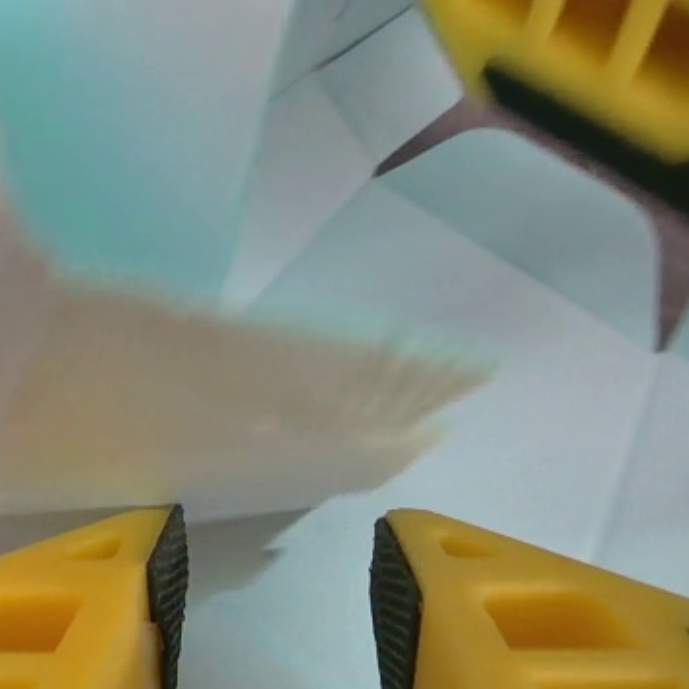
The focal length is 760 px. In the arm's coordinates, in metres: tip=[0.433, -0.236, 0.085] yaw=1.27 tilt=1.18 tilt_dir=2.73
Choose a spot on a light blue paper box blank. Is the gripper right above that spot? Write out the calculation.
Light blue paper box blank: at (132, 176)
Where the gripper would land: (194, 679)
Offset right in the image ≈ -0.024 m
Offset up in the image ≈ 0.018 m
Image right, in the arm's axes = (cos(yaw), sin(yaw)) = (cos(1.27), sin(1.27)) = (0.296, 0.955)
Image up, in the arm's axes = (-sin(yaw), cos(yaw)) = (-0.955, 0.296)
Move = offset right · image right + offset up · image up = -0.024 · (0.296, 0.955) + 0.018 · (-0.955, 0.296) = (-0.024, -0.018) m
Goal = tip + move = (0.433, -0.236) + (-0.024, -0.018) = (0.409, -0.254) m
Distance to move = √((-0.024)² + (-0.018)²) = 0.030 m
Lined up (within 0.02 m)? 0.030 ≥ 0.02, so no
